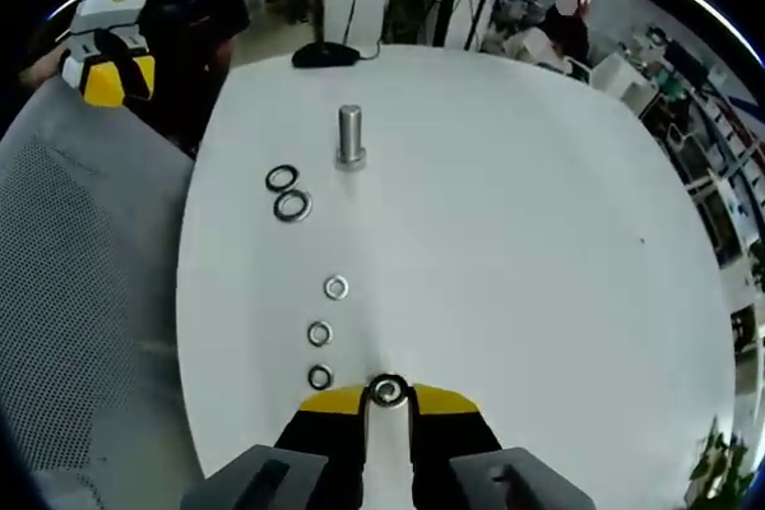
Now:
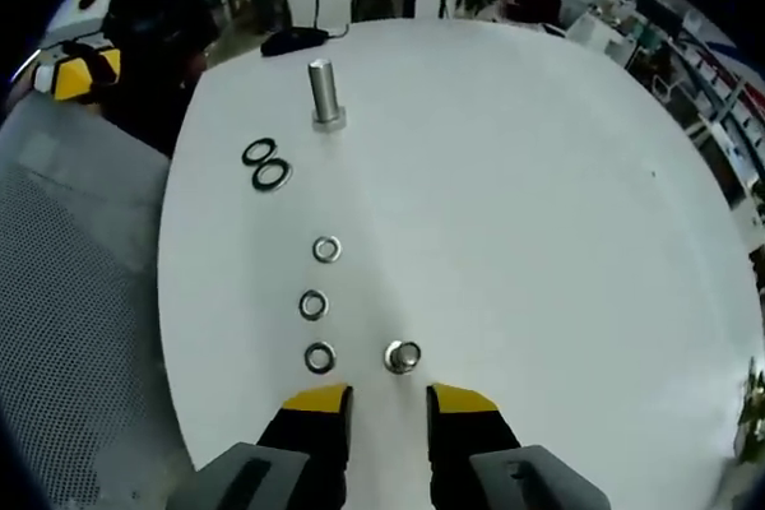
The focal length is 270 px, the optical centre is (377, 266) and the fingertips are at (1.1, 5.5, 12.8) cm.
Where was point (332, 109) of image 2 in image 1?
[355, 150]
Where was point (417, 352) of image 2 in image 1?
[401, 384]
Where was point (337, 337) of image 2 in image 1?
[336, 363]
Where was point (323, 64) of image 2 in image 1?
[353, 112]
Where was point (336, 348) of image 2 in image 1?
[334, 372]
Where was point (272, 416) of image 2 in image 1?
[289, 418]
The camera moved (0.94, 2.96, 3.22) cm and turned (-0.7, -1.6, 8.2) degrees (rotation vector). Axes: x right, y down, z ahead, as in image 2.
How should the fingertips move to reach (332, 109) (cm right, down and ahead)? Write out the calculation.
In image 1: (355, 150)
Lens distortion: too large to triangulate
Depth ≈ 20.6 cm
Right of the camera ≈ -4.0 cm
Down from the camera ≈ -13.9 cm
From the fingertips = (right, down, depth) − fingertips = (-4.0, -13.9, 20.6) − (1.1, 5.5, 12.8) = (-5.1, -19.4, 7.8) cm
Would closing now pinch that exact spot? no
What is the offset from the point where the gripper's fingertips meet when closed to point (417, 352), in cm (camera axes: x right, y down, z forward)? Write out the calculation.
In image 1: (401, 384)
Lens distortion: too large to triangulate
Depth ≈ 15.4 cm
Right of the camera ≈ 2.4 cm
Down from the camera ≈ 5.1 cm
From the fingertips = (right, down, depth) − fingertips = (2.4, 5.1, 15.4) − (1.1, 5.5, 12.8) = (1.3, -0.4, 2.6) cm
Would closing now pinch that exact spot? no
